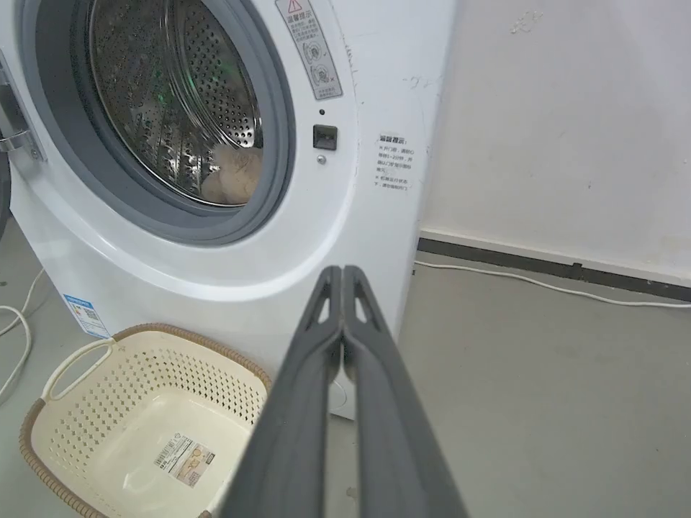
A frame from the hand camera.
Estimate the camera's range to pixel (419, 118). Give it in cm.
27.5 cm
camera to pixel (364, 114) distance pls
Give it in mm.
285 mm
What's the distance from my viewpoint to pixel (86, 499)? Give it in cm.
37.3 cm
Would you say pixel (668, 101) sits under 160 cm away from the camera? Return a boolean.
True
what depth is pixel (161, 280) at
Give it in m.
0.513 m
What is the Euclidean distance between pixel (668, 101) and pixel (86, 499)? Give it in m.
1.090 m
